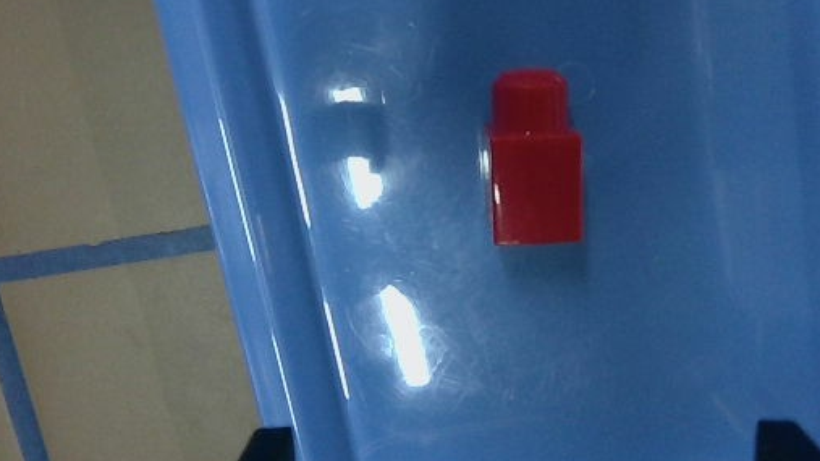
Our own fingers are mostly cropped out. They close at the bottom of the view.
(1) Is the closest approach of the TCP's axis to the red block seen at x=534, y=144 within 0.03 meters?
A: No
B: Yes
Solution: A
